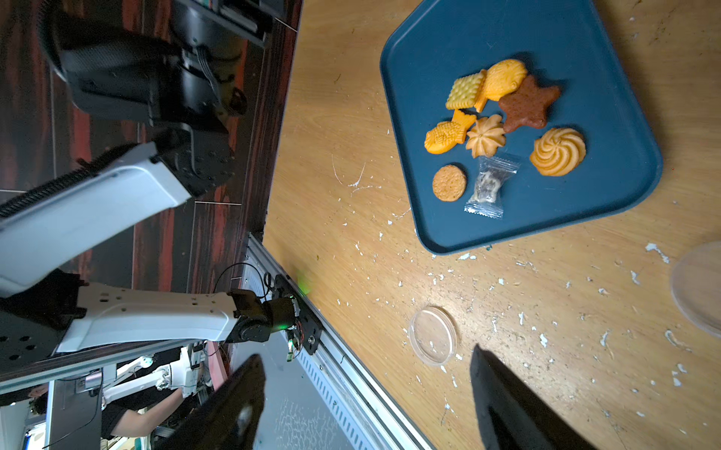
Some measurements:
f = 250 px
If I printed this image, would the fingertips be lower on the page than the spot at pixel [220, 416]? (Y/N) N.
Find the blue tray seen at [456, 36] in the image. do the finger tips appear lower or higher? Lower.
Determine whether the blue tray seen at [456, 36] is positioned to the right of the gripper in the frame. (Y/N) Y.
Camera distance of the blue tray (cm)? 31.0 centimetres.
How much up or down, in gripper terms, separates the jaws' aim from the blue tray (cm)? Up: 14.1 centimetres.
